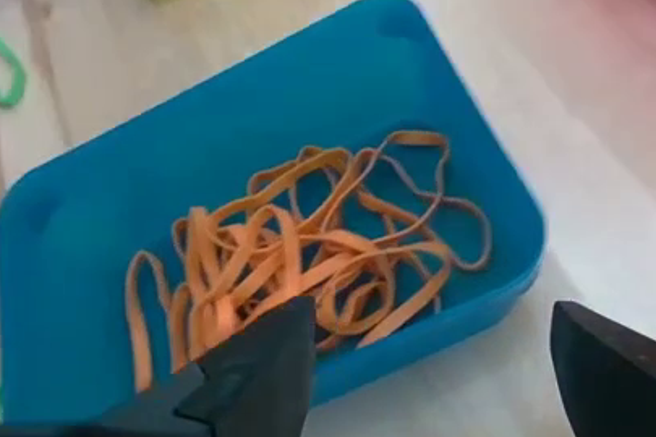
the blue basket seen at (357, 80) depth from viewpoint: 0.23 meters
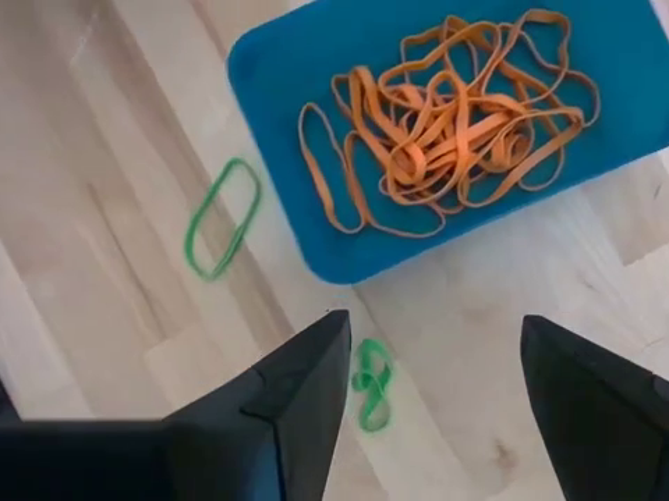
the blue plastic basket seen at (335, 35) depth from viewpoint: 0.23 meters
